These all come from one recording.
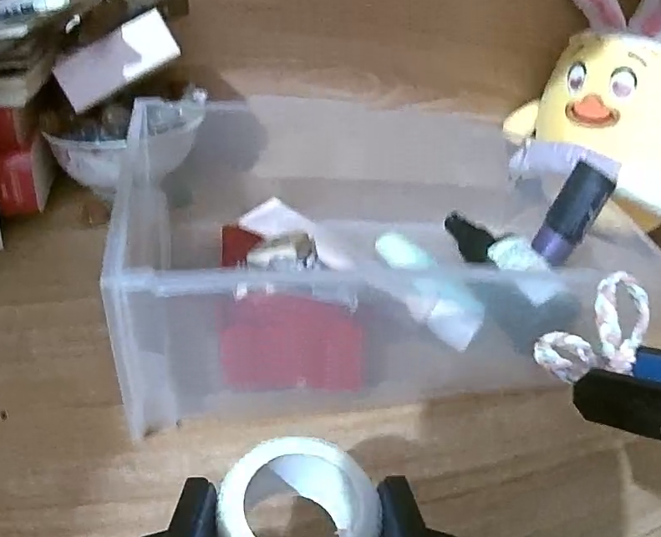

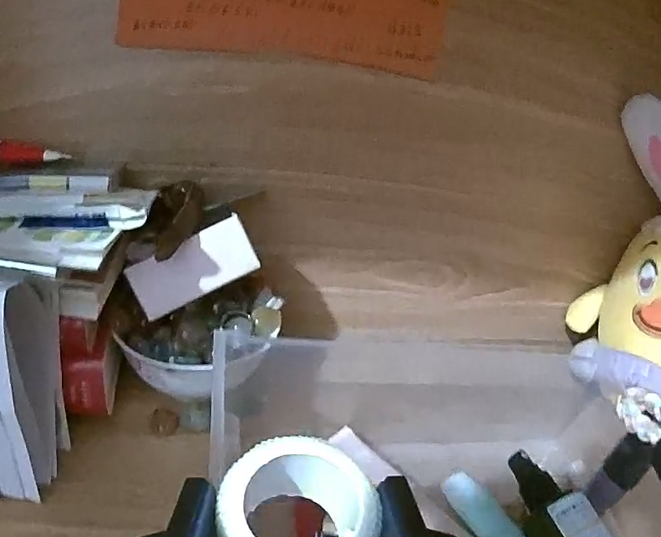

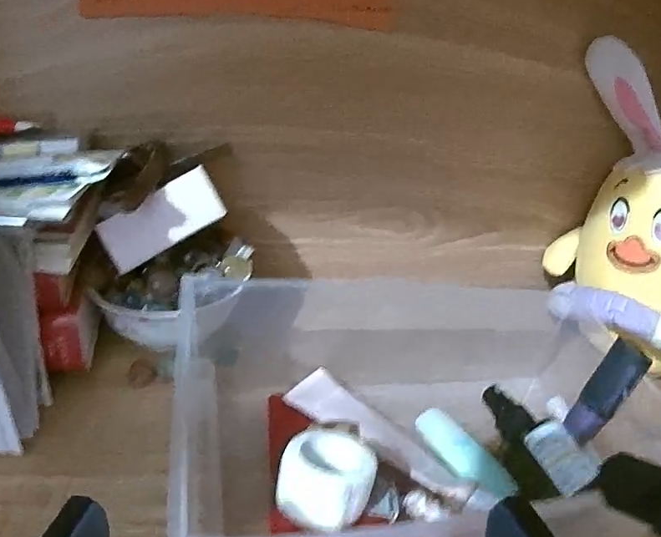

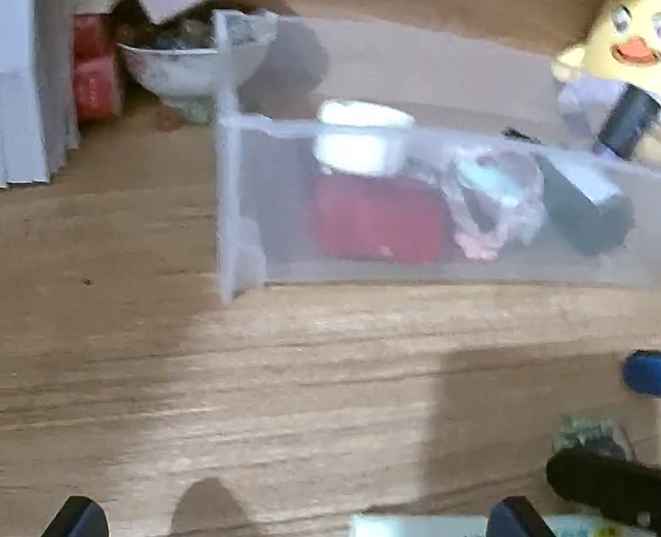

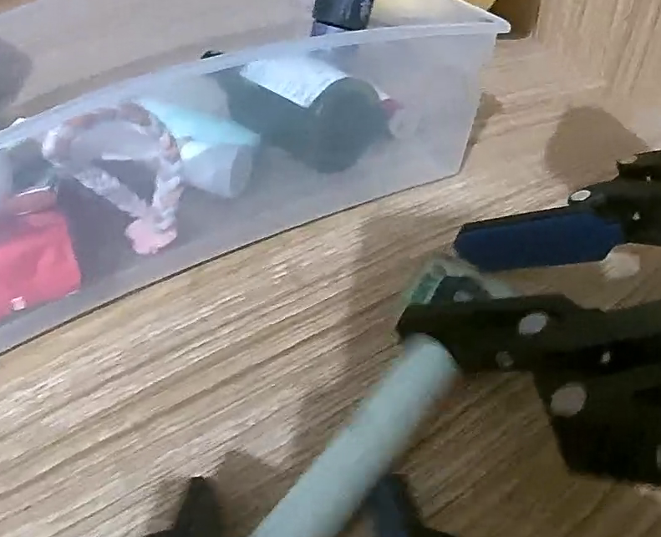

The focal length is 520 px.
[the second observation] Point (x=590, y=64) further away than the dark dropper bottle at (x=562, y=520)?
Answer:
Yes.
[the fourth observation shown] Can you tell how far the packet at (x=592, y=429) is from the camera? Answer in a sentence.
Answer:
It's 16.3 cm away.
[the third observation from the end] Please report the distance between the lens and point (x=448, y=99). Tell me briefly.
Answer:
Around 37.3 cm.
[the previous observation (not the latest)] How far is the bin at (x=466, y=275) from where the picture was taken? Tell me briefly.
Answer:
About 22.9 cm.
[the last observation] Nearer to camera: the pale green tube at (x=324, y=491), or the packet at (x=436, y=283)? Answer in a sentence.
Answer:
That's the pale green tube.
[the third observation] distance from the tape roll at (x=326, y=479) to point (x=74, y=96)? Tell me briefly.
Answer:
Somewhere around 29.0 cm.
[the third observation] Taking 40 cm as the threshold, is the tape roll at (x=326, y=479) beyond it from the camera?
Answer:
No.
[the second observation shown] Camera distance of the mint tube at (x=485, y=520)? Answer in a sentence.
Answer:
That's 25.2 cm.
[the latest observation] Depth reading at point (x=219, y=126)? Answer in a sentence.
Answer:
That's 14.2 cm.
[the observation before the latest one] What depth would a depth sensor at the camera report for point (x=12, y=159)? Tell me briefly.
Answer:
23.9 cm.
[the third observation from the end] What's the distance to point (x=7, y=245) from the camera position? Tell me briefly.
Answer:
Looks like 21.3 cm.
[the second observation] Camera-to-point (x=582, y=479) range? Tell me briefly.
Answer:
Close to 30.6 cm.
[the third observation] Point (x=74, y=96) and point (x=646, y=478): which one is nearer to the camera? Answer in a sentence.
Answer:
Point (x=646, y=478) is in front.
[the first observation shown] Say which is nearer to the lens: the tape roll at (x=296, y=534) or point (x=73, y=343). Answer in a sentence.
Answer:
The tape roll at (x=296, y=534) is closer to the camera.
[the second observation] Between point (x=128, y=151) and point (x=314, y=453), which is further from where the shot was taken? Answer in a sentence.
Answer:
Point (x=128, y=151) is further.
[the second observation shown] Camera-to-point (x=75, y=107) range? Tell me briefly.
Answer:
Looks like 29.3 cm.
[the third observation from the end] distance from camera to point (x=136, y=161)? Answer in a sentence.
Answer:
I'd estimate 28.3 cm.
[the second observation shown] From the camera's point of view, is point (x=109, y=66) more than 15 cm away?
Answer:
Yes.
